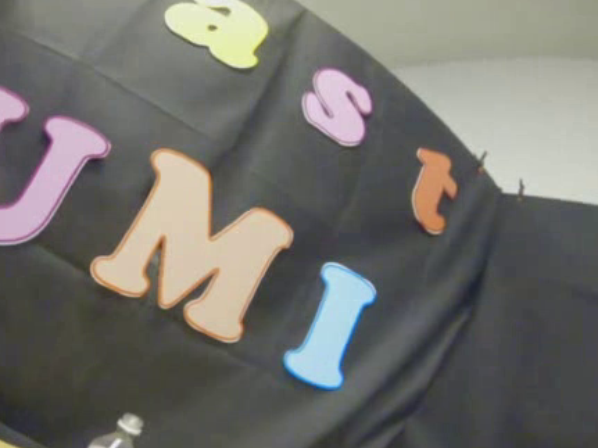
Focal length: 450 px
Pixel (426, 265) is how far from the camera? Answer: Pixel (426, 265) sits about 128.0 cm away.
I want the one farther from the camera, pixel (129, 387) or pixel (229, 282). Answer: Pixel (229, 282), it's more distant.
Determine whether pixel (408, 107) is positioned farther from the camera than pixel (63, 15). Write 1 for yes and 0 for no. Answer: 1
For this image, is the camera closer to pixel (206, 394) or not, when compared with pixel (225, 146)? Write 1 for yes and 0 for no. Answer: 1
